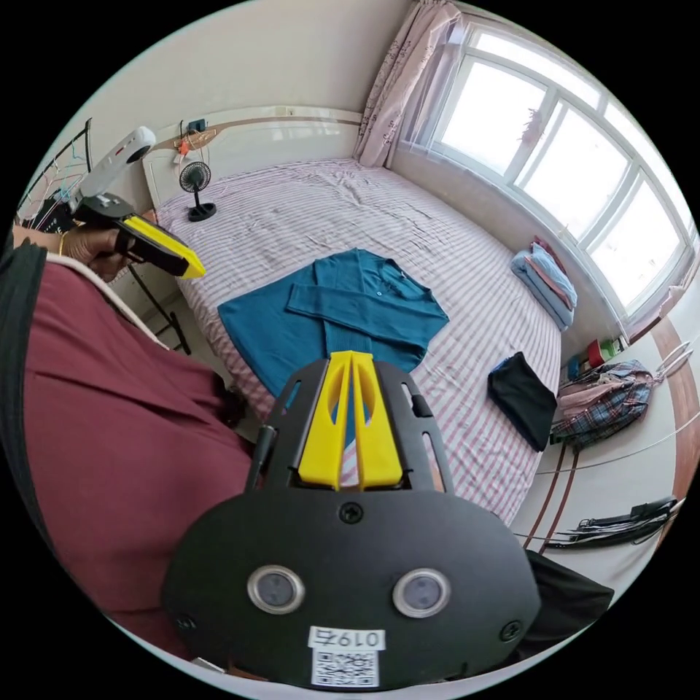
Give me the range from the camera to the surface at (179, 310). 1.4m
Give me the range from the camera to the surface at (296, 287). 0.8m
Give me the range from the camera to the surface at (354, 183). 1.5m
